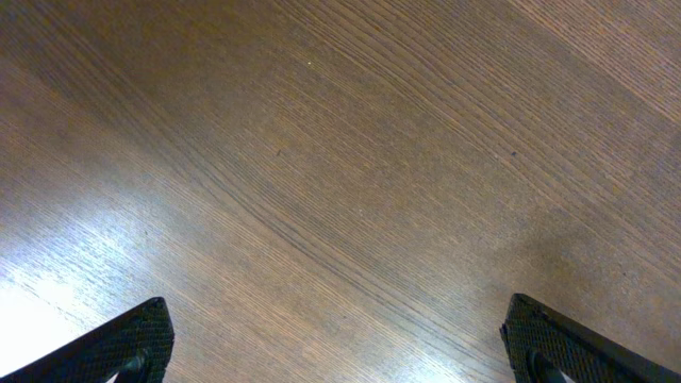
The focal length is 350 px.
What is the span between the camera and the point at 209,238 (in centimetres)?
32.3

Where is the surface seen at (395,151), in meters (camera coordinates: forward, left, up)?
(0.295, -0.045, 0.035)

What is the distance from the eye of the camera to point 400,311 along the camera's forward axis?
318 millimetres

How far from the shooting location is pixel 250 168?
0.309 meters

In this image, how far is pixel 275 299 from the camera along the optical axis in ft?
1.074

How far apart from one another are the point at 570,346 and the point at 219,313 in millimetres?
325

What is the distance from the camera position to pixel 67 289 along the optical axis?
13.63 inches

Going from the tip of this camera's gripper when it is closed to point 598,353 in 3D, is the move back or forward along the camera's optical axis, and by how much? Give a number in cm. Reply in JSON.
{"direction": "back", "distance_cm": 3.2}

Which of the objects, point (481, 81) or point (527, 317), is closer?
point (527, 317)

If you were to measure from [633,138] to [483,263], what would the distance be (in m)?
0.156

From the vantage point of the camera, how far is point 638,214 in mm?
286

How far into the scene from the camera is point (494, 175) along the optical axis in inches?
11.46

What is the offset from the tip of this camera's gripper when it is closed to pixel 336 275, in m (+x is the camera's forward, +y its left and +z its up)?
(0.222, 0.004, -0.042)

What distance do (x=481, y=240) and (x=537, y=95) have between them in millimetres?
129

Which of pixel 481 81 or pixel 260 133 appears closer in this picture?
pixel 481 81

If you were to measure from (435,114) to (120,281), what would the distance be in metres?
0.338

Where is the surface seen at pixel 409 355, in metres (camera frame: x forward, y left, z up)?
(0.325, -0.063, -0.154)

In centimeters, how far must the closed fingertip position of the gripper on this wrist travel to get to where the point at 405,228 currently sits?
21.7

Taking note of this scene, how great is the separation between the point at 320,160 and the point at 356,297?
0.428ft

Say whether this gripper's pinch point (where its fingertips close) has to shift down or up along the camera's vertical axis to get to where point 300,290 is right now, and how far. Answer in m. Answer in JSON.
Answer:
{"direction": "down", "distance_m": 0.059}

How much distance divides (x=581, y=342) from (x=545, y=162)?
0.256m

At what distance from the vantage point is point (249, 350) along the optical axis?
339 mm

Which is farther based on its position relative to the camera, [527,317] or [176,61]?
[176,61]

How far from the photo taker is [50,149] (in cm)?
32.3

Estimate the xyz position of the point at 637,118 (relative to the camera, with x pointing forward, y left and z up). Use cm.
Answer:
(27.5, -23.7, 5.9)
